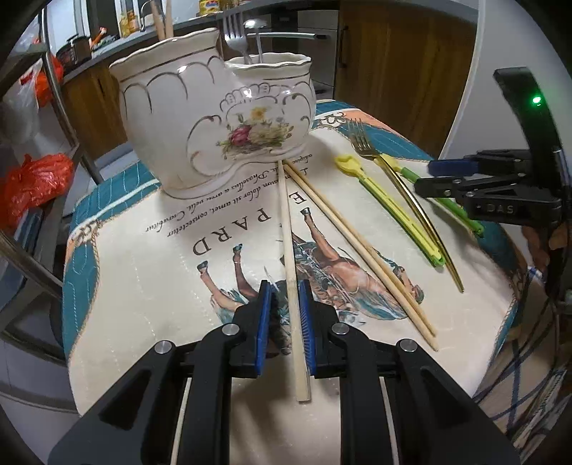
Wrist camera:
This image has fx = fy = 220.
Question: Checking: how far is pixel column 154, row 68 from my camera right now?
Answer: around 86 millimeters

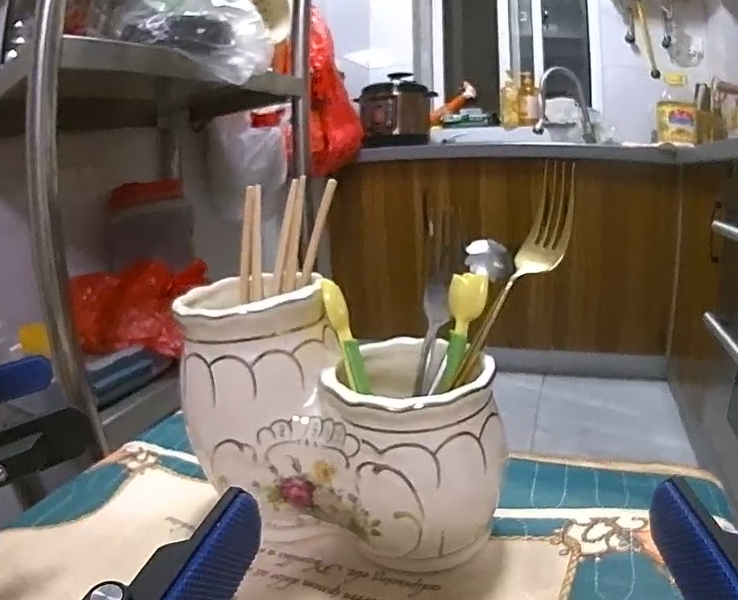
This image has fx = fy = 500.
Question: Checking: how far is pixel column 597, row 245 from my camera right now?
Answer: around 1440 millimeters

